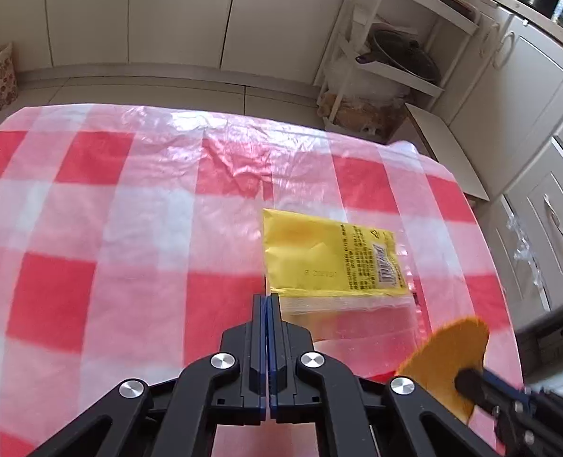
Seen from the camera, the point at (x=125, y=363) lies at a depth of 12.1cm.
Measured from the camera, the closer of the point at (x=187, y=69) and the point at (x=251, y=161) is the point at (x=251, y=161).
In camera coordinates, the point at (x=450, y=107) has a depth of 81.3cm.
Relative to the camera, the point at (x=172, y=239) sits at a depth of 16.7cm.
A straight line from the point at (x=125, y=363) to the point at (x=187, y=69) would be 113.0cm long.
From the lens, the point at (x=28, y=102) is about 75.4cm away.
